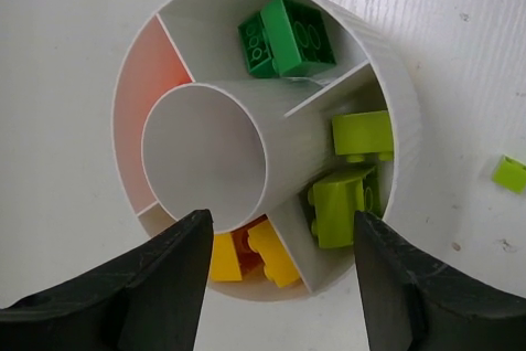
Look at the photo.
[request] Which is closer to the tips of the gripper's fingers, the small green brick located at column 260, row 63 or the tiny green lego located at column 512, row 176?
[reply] The small green brick.
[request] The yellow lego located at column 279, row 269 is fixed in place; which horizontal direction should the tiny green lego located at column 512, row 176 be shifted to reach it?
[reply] Left.
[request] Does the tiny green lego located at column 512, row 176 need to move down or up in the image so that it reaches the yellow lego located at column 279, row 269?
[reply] Down.
